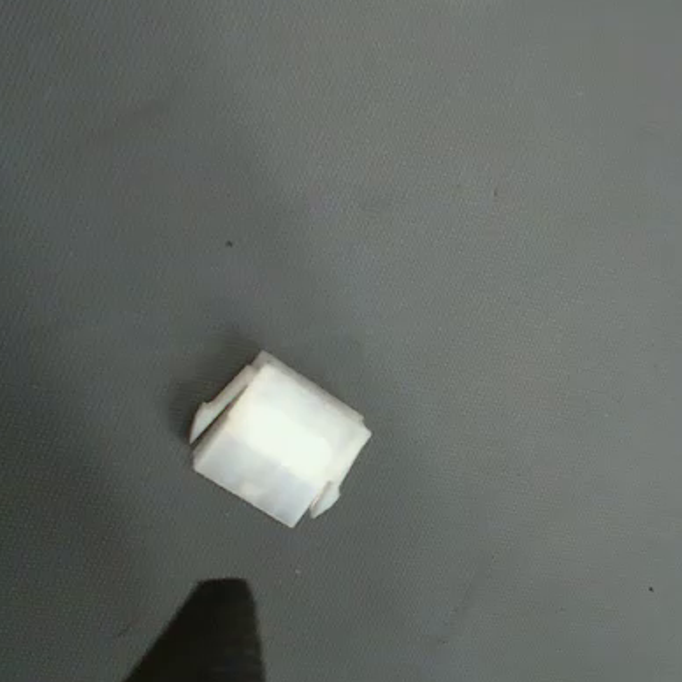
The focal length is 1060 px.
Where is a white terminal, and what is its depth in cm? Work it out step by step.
Location: (276, 440)
Edges: (212, 400), (339, 482)
Size in the image = sqrt((339 - 212)**2 + (482 - 400)**2) = 151 px
Physical size ~ 2.8 cm
Depth = focal length * physical size / size in the image = 1060 * 2.8 / 151 = 19.7 cm
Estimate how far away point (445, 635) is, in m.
0.228
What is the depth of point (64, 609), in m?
0.205
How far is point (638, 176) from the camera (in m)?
0.215
